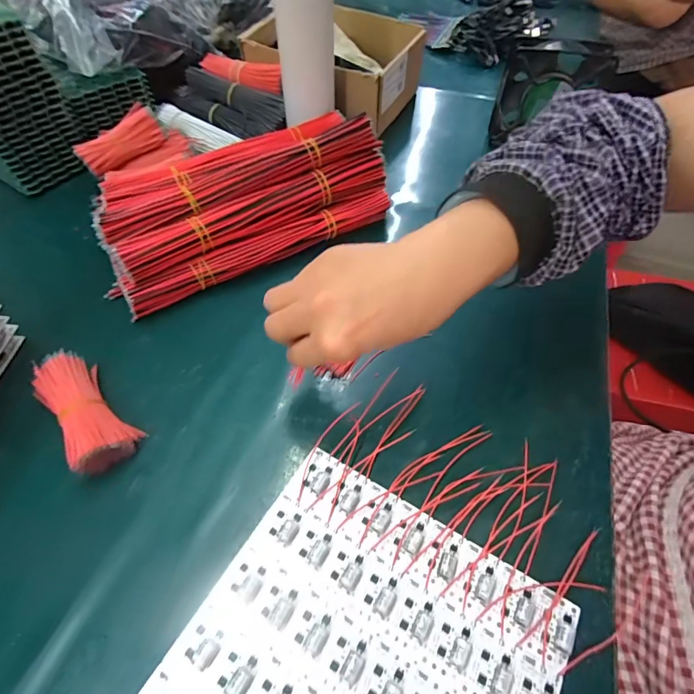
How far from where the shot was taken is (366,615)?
0.869ft

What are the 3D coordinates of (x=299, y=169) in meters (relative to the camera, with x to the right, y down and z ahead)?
(-0.049, -0.183, 0.434)

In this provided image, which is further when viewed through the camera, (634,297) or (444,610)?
(634,297)

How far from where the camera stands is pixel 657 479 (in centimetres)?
36.3

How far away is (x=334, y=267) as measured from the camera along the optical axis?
0.26 meters

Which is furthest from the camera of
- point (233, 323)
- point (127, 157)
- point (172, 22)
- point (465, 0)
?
point (465, 0)

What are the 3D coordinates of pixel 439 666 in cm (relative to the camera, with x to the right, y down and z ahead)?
(5.5, 18.9, 25.0)

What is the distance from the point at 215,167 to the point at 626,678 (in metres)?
0.54

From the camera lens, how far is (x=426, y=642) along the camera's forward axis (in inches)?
10.13

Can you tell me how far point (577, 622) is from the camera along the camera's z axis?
0.26 meters

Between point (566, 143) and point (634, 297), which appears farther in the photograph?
point (634, 297)

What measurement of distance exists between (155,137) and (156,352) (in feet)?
0.96

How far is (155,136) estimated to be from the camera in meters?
0.51

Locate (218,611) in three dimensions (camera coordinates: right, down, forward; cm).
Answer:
(-8.0, 16.5, 26.4)

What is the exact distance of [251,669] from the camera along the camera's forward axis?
0.25 metres

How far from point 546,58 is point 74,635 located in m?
0.69

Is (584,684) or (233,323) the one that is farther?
(233,323)

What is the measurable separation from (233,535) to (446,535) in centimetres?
14.9

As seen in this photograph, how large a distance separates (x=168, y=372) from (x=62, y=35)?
1.374ft

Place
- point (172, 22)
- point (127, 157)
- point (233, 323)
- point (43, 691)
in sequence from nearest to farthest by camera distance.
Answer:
point (43, 691) → point (233, 323) → point (127, 157) → point (172, 22)

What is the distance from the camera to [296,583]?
0.899 ft

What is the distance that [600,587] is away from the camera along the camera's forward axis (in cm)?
27.1

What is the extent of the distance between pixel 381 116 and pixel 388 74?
0.164 feet
